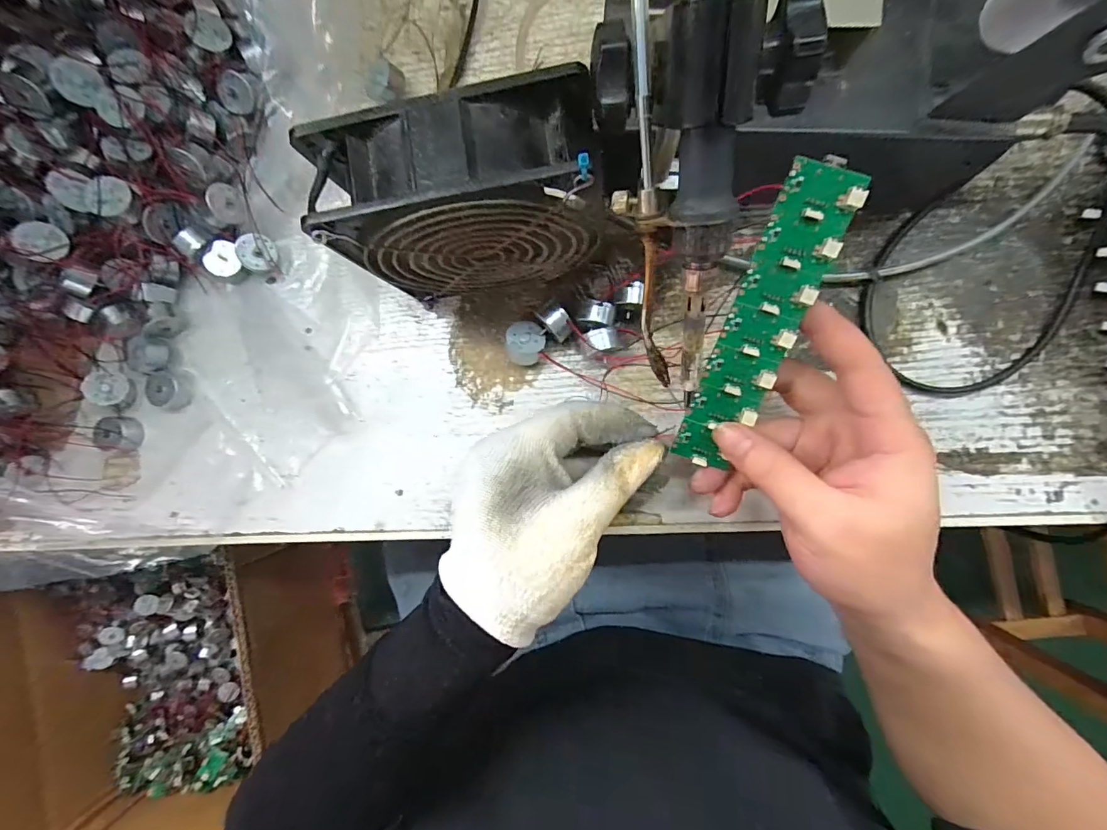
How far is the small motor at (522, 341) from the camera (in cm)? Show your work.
Endpoints: (525, 321), (525, 367)
True size ≈ 2.8 cm
Apparent size = 367 − 321 = 46 px
Focal length ≈ 460 px
Distance = focal length × true size / apparent size = 460 × 2.8 / 46 = 28.0 cm
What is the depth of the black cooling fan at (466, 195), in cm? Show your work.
Endpoints: (301, 229), (600, 162)
True size ≈ 15.3 cm
Apparent size = √((600 − 301)² + (229 − 162)²) = 306 px
Distance = focal length × true size / apparent size = 460 × 15.3 / 306 = 23.0 cm
